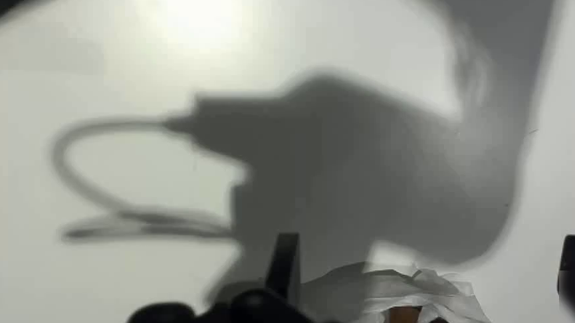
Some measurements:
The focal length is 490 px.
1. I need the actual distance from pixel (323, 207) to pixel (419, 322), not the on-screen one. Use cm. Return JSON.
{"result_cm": 15.6}
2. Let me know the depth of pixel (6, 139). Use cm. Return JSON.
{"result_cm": 41.7}
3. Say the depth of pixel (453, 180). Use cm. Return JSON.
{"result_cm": 46.4}
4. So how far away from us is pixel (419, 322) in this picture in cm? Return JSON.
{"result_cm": 47.5}
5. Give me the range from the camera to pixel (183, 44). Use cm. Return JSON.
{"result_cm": 41.5}
